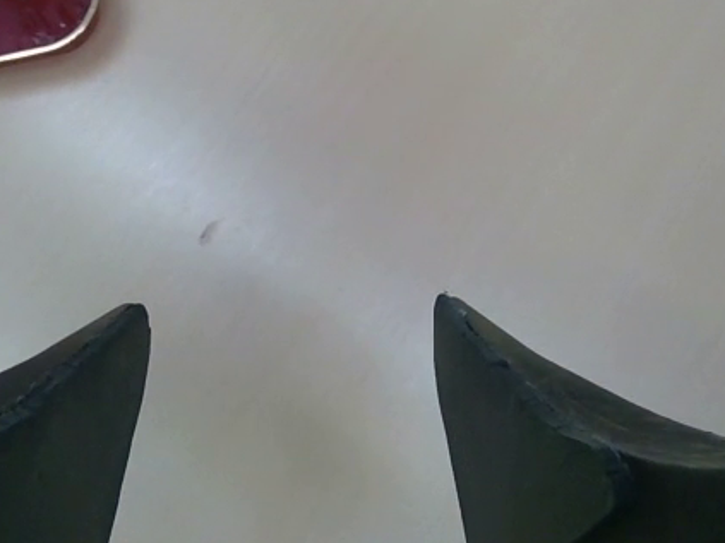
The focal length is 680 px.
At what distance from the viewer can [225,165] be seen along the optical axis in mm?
312

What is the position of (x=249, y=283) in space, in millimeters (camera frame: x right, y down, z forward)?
(-52, 5, 306)

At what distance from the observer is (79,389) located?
0.102 m

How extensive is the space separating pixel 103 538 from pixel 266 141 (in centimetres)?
22.5

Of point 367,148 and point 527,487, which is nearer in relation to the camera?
point 527,487

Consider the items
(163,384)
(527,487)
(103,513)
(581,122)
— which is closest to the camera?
(527,487)

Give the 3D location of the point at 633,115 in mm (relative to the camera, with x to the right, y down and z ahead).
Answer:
(126, -73, 321)

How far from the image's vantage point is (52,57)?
1.031 ft

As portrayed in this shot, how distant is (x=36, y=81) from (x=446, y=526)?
27.9cm

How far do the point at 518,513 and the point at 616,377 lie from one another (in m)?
0.235

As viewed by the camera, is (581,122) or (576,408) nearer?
(576,408)

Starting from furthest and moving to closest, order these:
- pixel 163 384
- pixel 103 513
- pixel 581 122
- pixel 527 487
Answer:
1. pixel 581 122
2. pixel 163 384
3. pixel 103 513
4. pixel 527 487

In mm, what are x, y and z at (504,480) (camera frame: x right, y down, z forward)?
(19, 29, 96)

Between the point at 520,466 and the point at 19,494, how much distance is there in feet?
0.205

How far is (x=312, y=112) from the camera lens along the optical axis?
0.316m

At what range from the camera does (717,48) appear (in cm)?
32.7

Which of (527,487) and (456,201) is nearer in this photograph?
(527,487)

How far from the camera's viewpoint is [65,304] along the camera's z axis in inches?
11.90

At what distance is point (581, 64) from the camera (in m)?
0.323

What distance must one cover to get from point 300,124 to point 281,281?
7.5cm

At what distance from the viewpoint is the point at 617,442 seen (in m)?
0.074

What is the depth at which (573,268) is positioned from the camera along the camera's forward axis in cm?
31.2

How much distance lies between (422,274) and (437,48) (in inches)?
4.30
